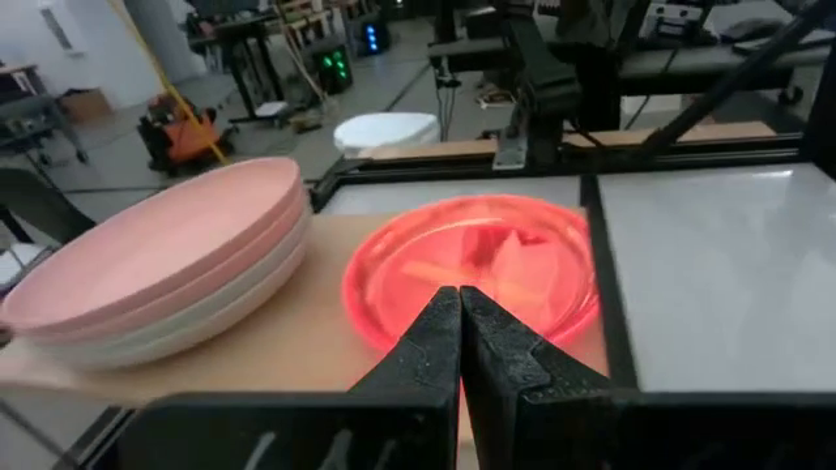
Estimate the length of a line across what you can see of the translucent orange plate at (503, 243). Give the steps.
True size: about 15.0 cm
Edges: (346, 275), (592, 268)
Size in pixels = sqrt((592 - 346)^2 + (275 - 268)^2) = 246 px
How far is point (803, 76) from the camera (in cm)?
73.9
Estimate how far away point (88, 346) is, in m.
0.218
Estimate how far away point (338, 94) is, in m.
4.872
